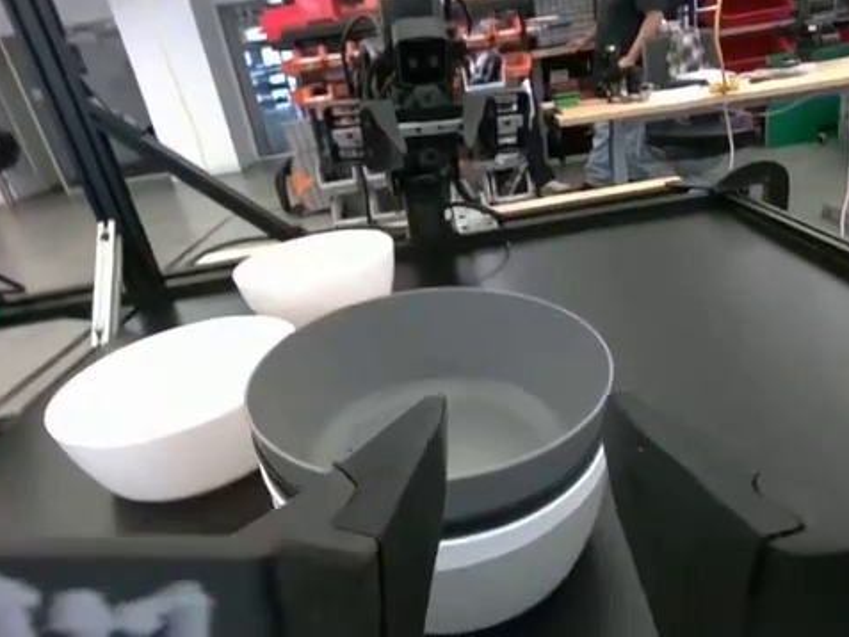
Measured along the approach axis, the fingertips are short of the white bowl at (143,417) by 25.2 centimeters.
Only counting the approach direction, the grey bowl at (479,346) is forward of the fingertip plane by 19.3 centimeters.
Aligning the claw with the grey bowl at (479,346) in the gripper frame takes 0.6 centimeters left and 6.7 centimeters down.
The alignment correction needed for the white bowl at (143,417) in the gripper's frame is 23.7 centimeters left and 14.6 centimeters down.
